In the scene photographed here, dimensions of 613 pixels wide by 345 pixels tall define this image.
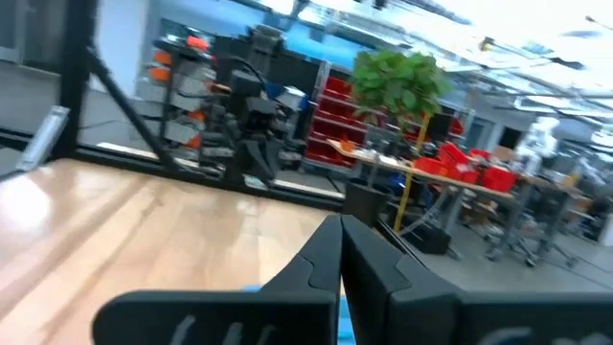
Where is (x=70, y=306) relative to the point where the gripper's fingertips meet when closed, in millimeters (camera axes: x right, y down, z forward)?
(-236, 107, 184)

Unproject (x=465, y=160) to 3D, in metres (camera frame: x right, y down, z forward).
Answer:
(1.366, -0.116, 2.663)

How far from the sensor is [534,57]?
4358 millimetres

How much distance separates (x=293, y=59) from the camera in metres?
4.19

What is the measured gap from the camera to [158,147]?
665mm

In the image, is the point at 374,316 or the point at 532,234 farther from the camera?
the point at 532,234

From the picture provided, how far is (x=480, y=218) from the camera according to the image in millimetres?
3929

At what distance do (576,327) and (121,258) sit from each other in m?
0.44

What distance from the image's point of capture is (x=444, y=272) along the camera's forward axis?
2521mm

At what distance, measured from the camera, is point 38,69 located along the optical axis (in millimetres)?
4549

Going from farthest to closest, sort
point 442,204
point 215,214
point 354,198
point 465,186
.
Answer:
point 442,204 → point 465,186 → point 354,198 → point 215,214

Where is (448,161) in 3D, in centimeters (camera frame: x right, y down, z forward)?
(122.8, -10.8, 268.9)

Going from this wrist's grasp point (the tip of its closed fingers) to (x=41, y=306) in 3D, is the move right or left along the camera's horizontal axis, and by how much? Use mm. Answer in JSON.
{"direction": "left", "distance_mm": 256}

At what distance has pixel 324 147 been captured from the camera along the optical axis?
434.2 centimetres

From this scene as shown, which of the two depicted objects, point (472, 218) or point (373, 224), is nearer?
point (373, 224)

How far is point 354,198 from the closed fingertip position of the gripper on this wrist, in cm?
60.2

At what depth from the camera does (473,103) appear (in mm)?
4954

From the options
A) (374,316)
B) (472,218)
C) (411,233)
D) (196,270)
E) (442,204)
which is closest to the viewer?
(374,316)

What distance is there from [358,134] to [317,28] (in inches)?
68.31

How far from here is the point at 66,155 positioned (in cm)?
63.4

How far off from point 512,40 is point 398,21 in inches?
62.36

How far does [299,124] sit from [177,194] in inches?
147.03

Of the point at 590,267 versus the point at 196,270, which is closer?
the point at 196,270

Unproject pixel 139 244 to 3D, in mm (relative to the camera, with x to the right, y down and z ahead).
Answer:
(-227, 96, 419)

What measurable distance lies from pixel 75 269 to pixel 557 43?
216.64 inches

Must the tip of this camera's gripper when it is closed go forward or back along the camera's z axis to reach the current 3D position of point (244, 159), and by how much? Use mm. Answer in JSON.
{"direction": "forward", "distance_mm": 382}

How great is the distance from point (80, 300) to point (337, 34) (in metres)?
4.94
